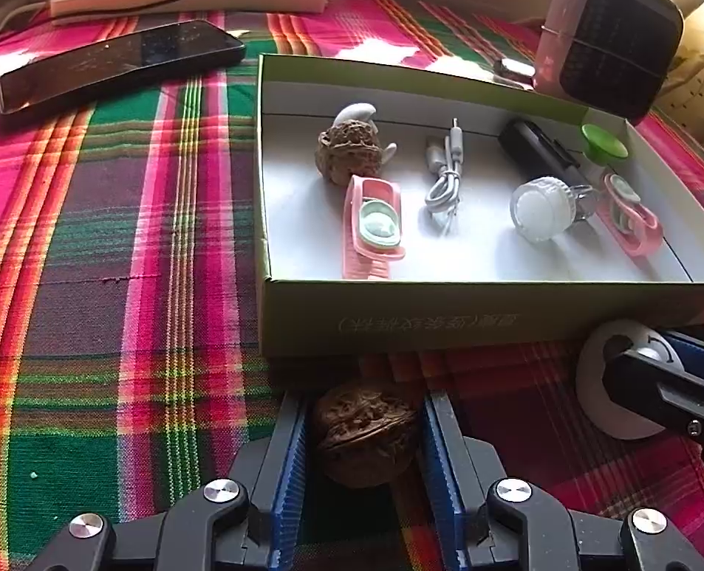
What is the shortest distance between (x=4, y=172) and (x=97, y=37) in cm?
18.1

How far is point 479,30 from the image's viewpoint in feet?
1.447

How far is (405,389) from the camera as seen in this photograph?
11.7 cm

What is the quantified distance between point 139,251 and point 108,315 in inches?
1.17

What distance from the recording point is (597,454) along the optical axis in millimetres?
136

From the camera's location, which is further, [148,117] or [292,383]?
[148,117]

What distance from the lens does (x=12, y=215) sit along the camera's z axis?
0.503ft

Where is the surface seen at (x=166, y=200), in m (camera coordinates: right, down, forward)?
(-0.077, -0.035, 0.175)

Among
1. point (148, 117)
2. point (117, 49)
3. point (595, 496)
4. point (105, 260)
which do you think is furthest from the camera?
point (117, 49)

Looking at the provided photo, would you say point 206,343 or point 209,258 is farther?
point 209,258

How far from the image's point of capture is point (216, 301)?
14.9 cm

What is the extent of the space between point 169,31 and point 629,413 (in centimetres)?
34.3

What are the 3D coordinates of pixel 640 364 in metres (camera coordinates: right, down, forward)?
(0.092, 0.025, 0.123)

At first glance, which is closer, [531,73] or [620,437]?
[620,437]

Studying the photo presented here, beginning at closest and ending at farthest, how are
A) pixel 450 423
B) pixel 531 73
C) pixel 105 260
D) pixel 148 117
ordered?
pixel 450 423 → pixel 105 260 → pixel 148 117 → pixel 531 73

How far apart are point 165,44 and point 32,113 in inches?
3.95

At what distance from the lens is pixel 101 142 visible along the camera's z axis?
0.191m

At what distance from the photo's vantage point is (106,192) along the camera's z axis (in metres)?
0.172

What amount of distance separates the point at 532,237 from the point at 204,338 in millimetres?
146

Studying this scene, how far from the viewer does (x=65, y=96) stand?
0.650 ft

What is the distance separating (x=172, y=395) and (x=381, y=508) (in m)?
0.068

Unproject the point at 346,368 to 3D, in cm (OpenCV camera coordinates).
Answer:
(-0.2, 2.6, 14.2)

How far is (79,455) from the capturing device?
10.6 cm
